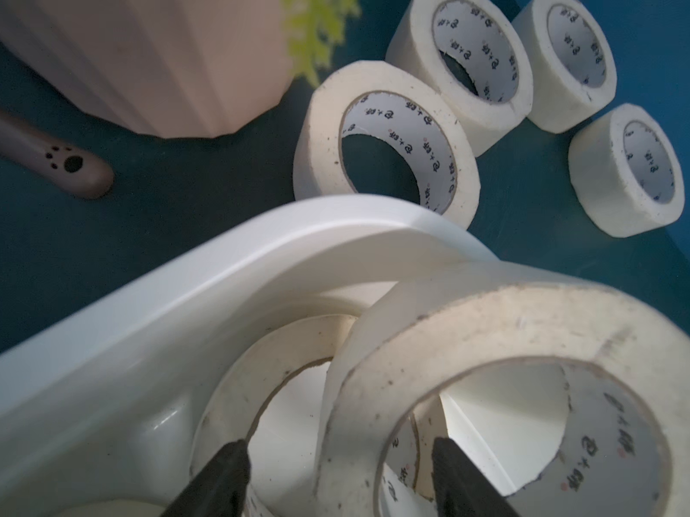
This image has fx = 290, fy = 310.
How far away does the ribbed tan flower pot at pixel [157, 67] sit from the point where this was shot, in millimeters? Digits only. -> 102
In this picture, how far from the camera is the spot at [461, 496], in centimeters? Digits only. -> 6.8
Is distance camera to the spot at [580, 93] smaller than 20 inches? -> yes
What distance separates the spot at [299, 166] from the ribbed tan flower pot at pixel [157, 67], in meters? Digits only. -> 0.073
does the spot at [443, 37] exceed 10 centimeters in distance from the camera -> yes
